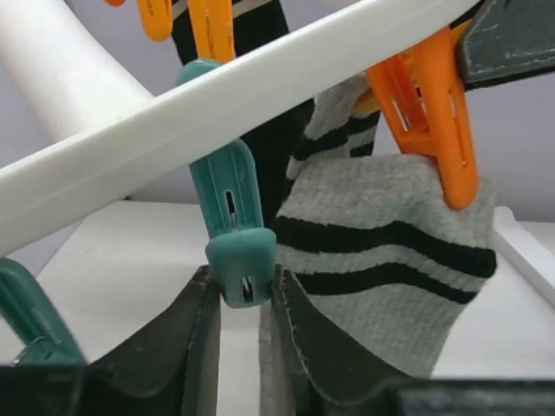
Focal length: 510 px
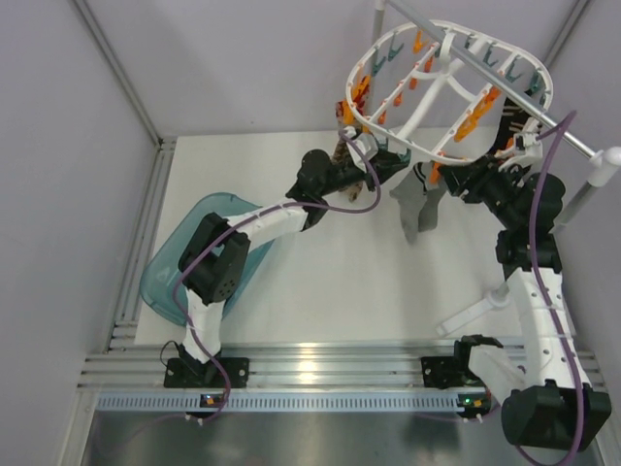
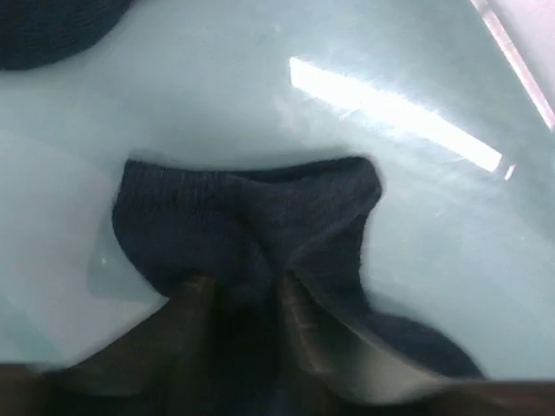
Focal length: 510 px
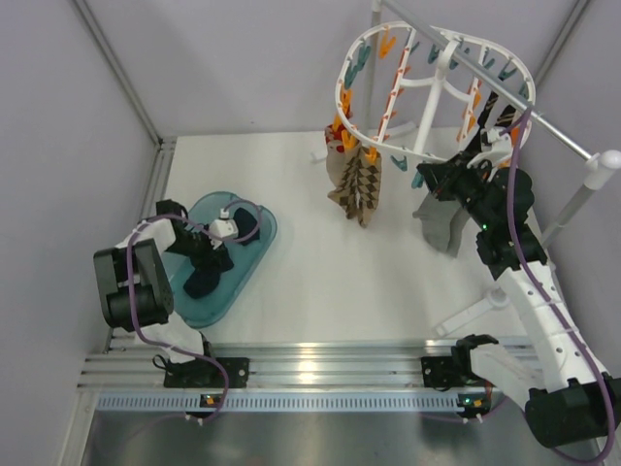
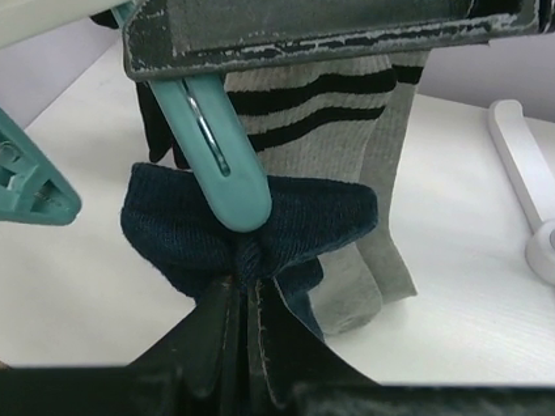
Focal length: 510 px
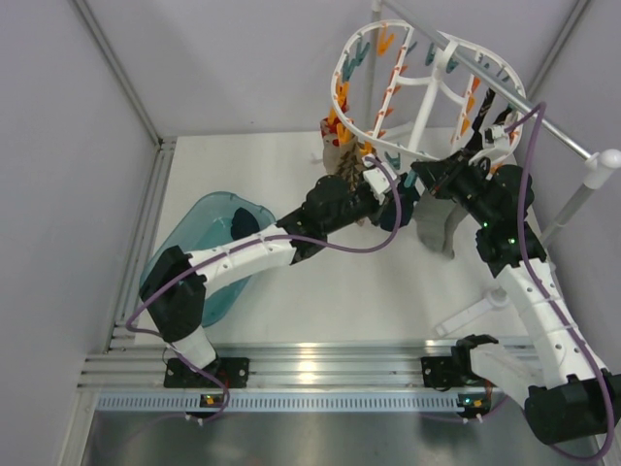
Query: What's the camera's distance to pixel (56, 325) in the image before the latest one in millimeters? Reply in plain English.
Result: Pixel (56, 325) in the image before the latest one lies at roughly 449mm from the camera.
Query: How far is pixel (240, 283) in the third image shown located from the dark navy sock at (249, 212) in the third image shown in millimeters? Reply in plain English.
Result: The 3D distance between pixel (240, 283) in the third image shown and the dark navy sock at (249, 212) in the third image shown comes to 20mm.
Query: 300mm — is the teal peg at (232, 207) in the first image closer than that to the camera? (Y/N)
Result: Y
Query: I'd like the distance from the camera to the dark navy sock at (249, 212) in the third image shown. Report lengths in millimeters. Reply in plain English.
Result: In camera coordinates, the dark navy sock at (249, 212) in the third image shown has a depth of 130mm.
